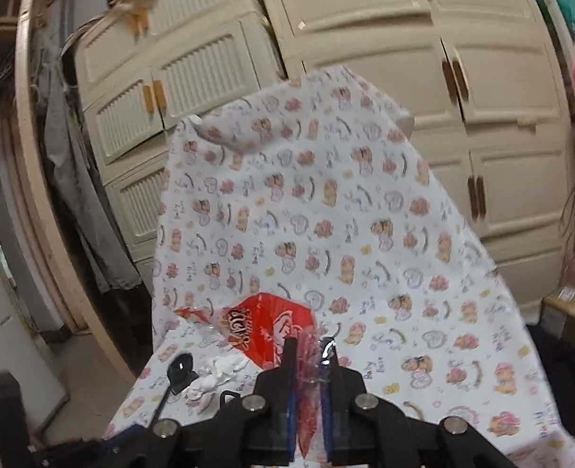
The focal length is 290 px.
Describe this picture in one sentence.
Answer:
A gripper reaches over a surface covered with a white patterned cloth, where a red packet and a few small items lie, with pale cabinets and a curtain behind.
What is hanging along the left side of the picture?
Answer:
A grey curtain
Along the optical axis, what's the offset from the spot at pixel x=78, y=279 to the spot at pixel x=117, y=313? (in millimeters)
Answer:
339
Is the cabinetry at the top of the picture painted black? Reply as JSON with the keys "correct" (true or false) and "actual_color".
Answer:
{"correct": false, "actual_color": "cream"}
